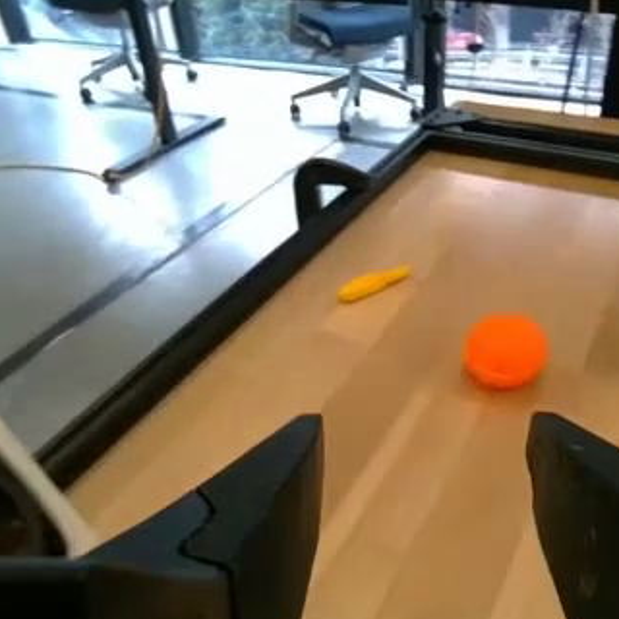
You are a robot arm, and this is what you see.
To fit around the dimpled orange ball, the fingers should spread 5.1 centimetres.
